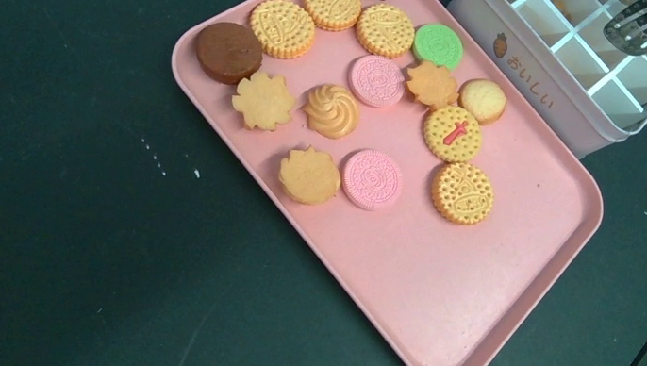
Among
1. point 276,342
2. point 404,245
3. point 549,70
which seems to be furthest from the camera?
point 549,70

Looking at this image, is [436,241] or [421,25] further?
[421,25]

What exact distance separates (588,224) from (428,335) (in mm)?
165

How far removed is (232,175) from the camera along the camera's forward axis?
281mm

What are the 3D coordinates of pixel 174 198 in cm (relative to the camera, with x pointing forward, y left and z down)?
(27.0, 9.6, 1.0)

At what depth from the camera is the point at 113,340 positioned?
9.47 inches

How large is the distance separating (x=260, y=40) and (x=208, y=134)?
0.258 ft

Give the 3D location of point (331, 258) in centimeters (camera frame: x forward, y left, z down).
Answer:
(27.4, -0.6, 5.1)

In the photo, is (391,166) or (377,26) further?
(377,26)

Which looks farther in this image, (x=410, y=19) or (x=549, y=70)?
(x=410, y=19)

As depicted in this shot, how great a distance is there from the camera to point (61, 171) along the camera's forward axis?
0.860ft

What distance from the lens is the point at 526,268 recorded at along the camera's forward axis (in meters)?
0.300

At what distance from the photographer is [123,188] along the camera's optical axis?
26.6 centimetres

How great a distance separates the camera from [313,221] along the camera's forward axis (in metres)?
0.279

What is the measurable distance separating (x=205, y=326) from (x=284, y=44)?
0.653 ft

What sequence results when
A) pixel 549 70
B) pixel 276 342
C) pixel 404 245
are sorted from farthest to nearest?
1. pixel 549 70
2. pixel 404 245
3. pixel 276 342

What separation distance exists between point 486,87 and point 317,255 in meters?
0.198

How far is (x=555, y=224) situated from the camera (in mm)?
316

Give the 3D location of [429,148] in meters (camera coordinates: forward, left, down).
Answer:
(0.313, -0.082, -0.027)

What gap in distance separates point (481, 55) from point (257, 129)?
0.199 meters

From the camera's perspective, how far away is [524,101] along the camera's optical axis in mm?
332

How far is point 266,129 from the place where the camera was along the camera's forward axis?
28.0 centimetres
